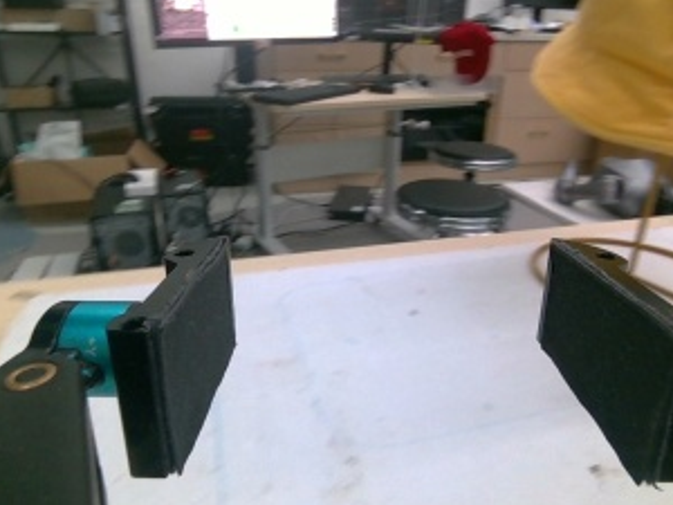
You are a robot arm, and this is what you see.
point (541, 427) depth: 25 cm
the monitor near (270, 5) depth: 156 cm
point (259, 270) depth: 42 cm
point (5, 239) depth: 207 cm
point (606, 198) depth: 221 cm
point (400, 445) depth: 24 cm
